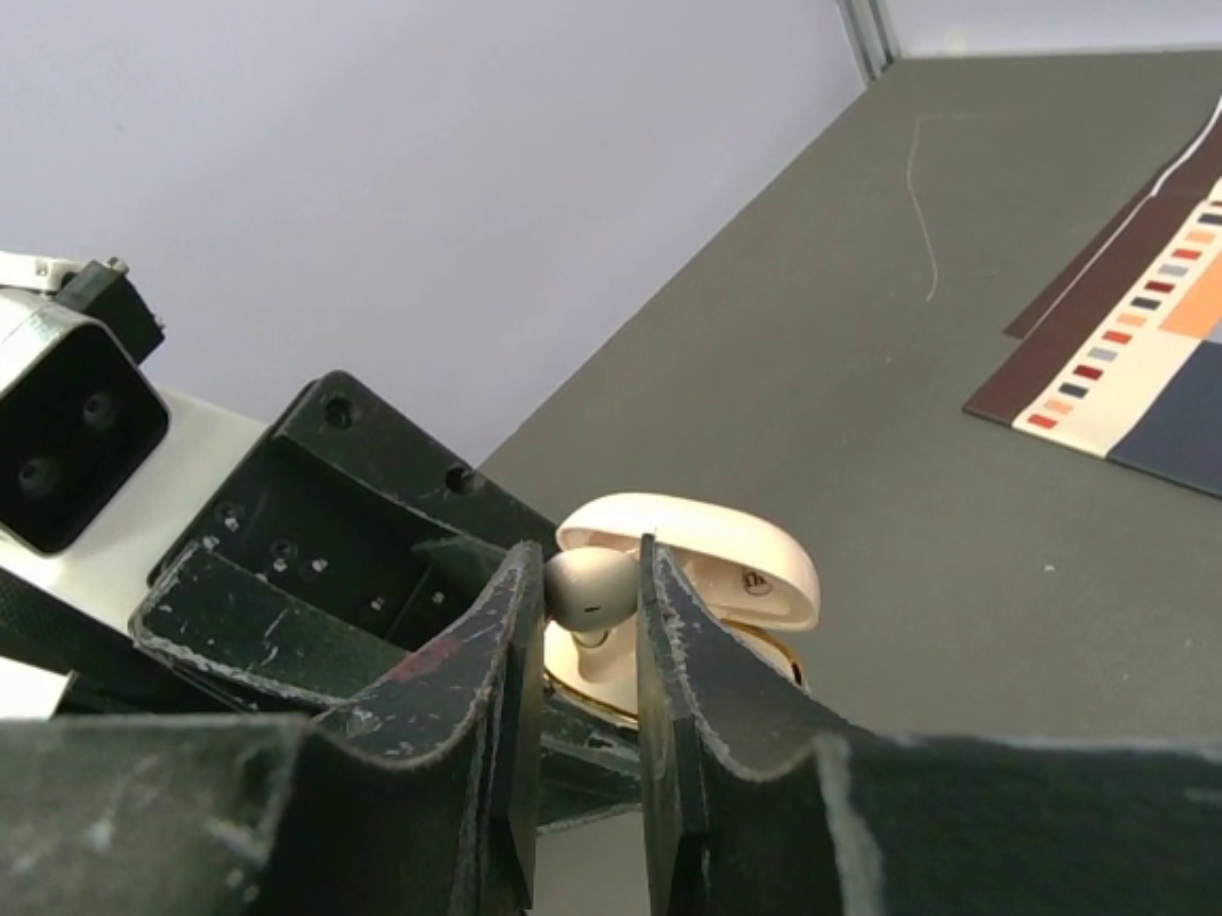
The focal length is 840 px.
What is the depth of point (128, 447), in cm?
18.5
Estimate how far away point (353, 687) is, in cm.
16.9
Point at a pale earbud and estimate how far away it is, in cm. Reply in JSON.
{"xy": [587, 581], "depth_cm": 12.3}
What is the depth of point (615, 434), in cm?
61.2
